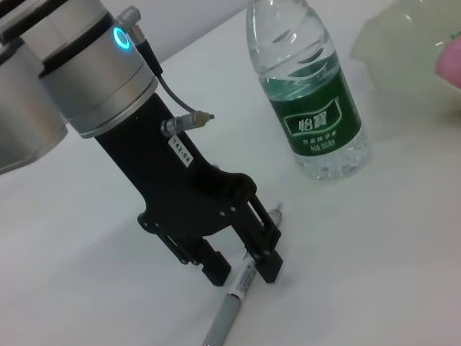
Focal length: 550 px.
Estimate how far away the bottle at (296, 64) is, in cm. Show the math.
Actual span ≈ 5.8 cm
Edges: (258, 79), (335, 49)
Apparent span = √((335 − 258)² + (79 − 49)²) = 83 px
Distance = focal length × actual span / apparent span = 550 × 5.8 / 83 = 38.4 cm
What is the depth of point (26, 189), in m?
0.703
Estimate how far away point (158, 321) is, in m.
0.403
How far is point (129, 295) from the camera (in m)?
0.442
